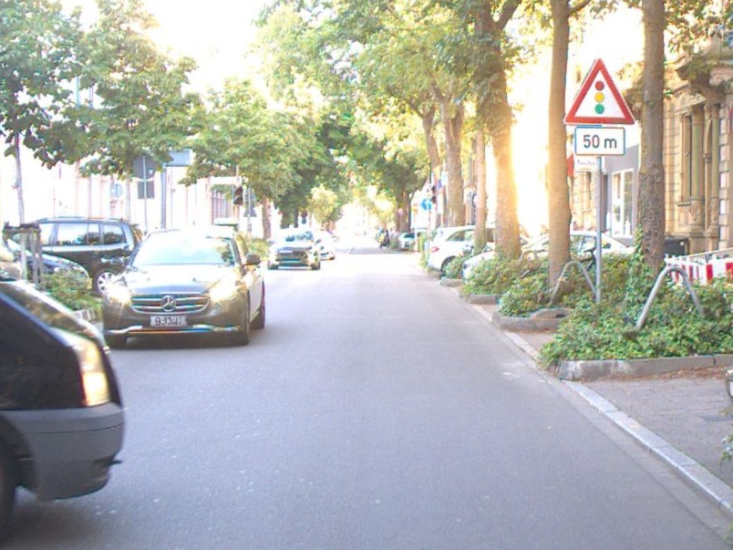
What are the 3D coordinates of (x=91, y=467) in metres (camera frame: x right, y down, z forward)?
(-1.32, 0.89, 7.26)

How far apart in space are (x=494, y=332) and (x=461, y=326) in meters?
1.43

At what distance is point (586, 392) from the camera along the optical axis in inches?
547

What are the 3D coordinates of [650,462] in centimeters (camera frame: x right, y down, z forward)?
(190, 120, 978)

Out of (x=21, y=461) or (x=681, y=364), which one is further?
(x=681, y=364)

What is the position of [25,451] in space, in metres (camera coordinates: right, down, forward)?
(-1.65, 0.82, 7.36)

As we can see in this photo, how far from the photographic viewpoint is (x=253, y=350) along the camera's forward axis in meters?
18.6

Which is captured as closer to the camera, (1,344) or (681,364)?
(1,344)

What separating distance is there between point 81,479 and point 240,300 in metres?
11.6

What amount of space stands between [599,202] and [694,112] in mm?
17318

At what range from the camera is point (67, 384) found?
23.6 feet

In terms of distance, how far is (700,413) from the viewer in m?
11.9

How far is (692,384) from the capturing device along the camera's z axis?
558 inches

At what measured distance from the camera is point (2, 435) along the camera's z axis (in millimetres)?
7155

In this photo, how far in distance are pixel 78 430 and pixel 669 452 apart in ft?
14.3

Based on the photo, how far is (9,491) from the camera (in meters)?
7.21

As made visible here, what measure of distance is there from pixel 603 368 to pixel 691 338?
107cm

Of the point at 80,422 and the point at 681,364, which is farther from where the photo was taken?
the point at 681,364

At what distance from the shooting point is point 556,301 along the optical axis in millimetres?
22985

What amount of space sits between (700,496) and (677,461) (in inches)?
40.1

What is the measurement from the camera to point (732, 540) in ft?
23.8
